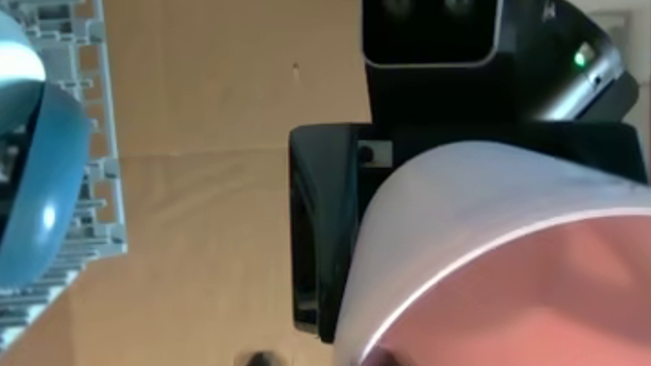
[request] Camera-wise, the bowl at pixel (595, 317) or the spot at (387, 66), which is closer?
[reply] The bowl at pixel (595, 317)
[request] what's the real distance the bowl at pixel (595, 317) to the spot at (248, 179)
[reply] 0.790 m
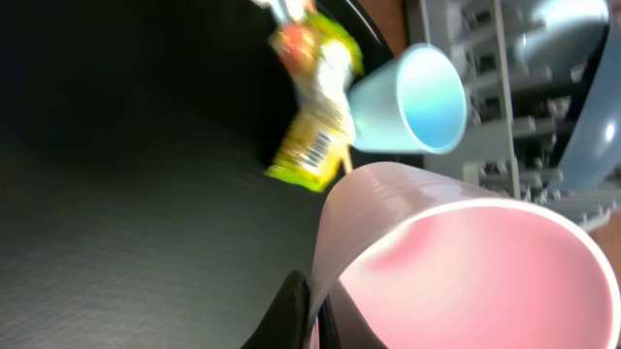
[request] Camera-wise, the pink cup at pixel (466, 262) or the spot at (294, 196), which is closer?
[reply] The pink cup at pixel (466, 262)
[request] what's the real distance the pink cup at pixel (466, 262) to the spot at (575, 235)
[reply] 0.057 m
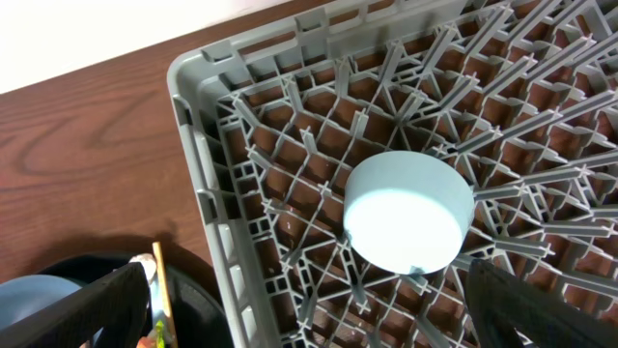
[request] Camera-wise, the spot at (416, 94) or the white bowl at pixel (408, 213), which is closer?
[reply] The white bowl at pixel (408, 213)
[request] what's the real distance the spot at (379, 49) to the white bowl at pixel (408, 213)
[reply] 0.221 m
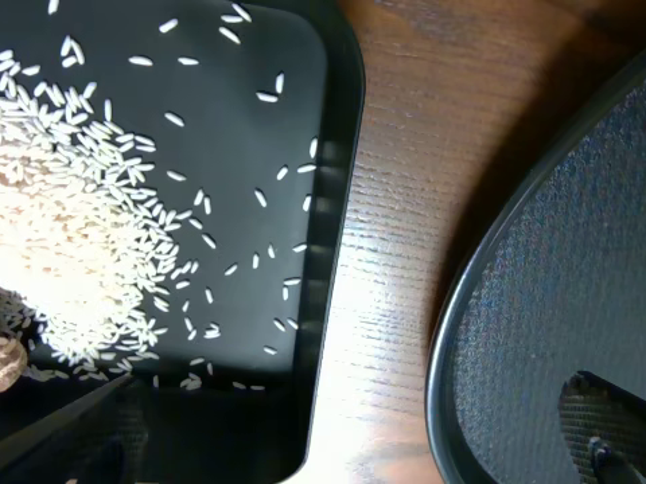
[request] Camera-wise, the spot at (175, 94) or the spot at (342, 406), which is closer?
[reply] The spot at (175, 94)
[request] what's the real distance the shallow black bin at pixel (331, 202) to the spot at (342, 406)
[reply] 0.116 m
